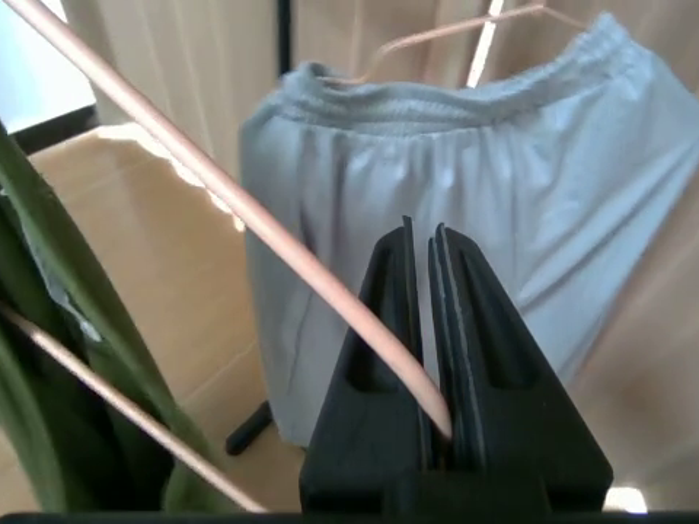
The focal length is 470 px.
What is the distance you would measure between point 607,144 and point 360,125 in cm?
20.3

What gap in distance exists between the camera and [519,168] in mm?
383

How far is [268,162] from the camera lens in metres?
0.361

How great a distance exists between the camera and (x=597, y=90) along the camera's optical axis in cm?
33.4

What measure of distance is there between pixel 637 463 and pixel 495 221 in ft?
2.560

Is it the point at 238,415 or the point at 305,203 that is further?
the point at 238,415

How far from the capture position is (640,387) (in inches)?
29.45

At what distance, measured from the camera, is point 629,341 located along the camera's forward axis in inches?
27.28

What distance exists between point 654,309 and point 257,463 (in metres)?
0.807

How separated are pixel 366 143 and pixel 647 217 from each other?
0.300 m

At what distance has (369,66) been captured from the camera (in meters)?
0.683

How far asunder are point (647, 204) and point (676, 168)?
0.153ft

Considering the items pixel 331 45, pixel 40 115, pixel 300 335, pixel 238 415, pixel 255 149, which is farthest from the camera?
pixel 40 115

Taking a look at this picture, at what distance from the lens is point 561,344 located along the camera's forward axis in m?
0.596

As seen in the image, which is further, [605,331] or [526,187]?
[605,331]

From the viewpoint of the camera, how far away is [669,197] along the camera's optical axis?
1.390 ft

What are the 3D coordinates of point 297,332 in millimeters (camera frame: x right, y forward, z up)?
(-52, 496, -73)

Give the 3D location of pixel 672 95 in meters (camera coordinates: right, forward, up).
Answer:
(0.248, 0.341, 0.129)

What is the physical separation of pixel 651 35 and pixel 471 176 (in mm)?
230

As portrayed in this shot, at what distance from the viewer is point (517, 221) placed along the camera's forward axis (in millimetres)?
425

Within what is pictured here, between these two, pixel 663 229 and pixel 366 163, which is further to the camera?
pixel 663 229

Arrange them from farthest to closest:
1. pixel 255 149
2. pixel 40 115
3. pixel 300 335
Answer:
pixel 40 115
pixel 300 335
pixel 255 149

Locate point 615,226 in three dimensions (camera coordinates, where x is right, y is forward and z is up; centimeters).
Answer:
(26.3, 44.5, 3.5)
